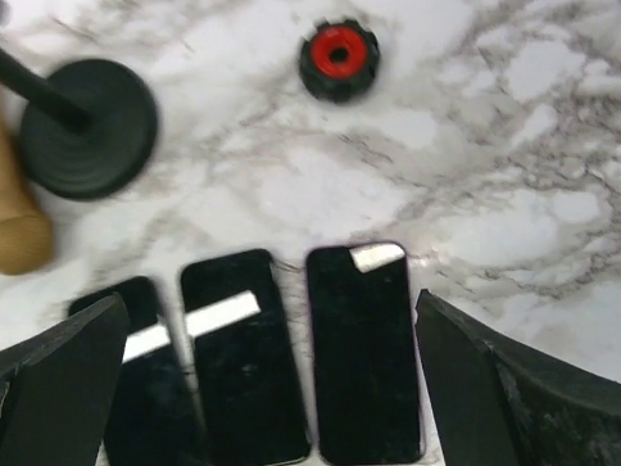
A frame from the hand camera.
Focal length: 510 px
In camera coordinates, pixel [502, 86] has a depth of 0.37 m.
The camera sees pixel [73, 51] at a depth of 0.40 m.
Pixel [141, 163] appears at a camera distance of 0.37 m.
Pixel [584, 64] appears at a camera distance of 0.37 m.
Pixel [394, 339] has a depth from the camera of 0.34 m.
Seen from the camera, pixel [606, 153] lies at a depth of 0.35 m.
The z-distance from the camera to pixel [234, 351] is 0.34 m.
